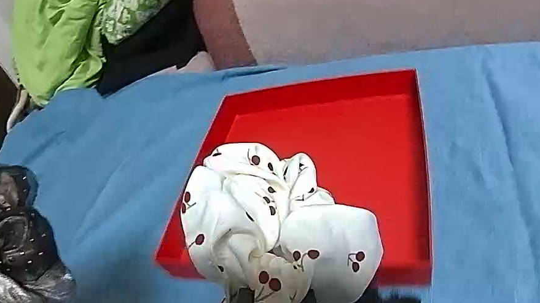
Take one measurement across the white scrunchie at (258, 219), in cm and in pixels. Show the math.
Real span ≈ 5.3 cm
Opposite edges: (214, 281), (327, 192)
Apparent span = √((327 − 214)² + (281 − 192)²) = 144 px
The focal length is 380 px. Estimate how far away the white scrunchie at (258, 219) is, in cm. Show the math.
Depth = focal length × real span ÷ apparent span = 380 × 5.3 ÷ 144 = 14.0 cm
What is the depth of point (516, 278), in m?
0.23
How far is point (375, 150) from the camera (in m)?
0.36
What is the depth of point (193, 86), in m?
0.57
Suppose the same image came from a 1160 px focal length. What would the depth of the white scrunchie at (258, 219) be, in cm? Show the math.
Depth = focal length × real span ÷ apparent span = 1160 × 5.3 ÷ 144 = 42.7 cm
